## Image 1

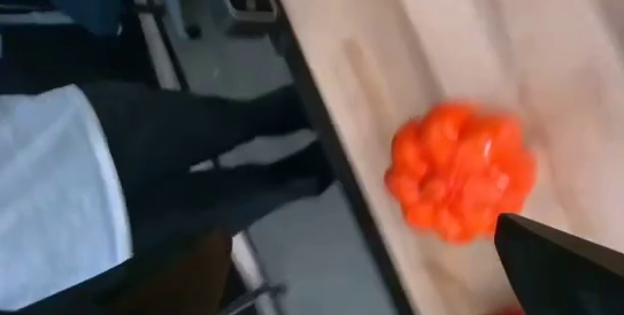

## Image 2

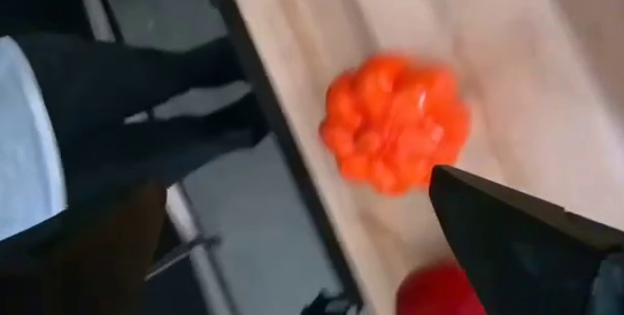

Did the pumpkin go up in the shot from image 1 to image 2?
yes

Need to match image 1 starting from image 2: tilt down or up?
up

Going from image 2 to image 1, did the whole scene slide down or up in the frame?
down

